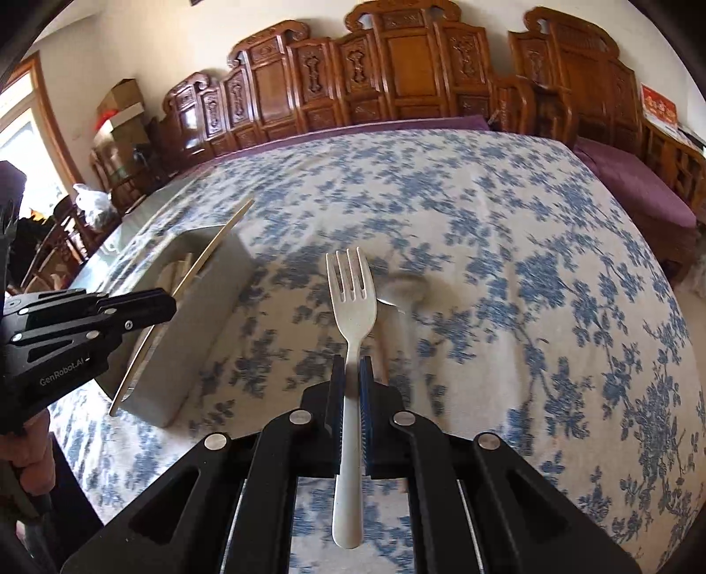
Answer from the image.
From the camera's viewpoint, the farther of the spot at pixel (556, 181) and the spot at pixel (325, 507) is the spot at pixel (556, 181).
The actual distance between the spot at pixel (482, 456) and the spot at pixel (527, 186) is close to 14.4 inches.
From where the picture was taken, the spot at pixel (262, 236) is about 13.0 inches away.
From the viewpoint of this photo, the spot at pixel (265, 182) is 18.3 inches away.
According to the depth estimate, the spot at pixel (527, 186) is 11.5 inches from the camera.
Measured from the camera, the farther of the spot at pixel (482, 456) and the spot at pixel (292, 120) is the spot at pixel (292, 120).
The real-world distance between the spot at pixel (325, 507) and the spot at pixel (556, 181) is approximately 18.6 inches.
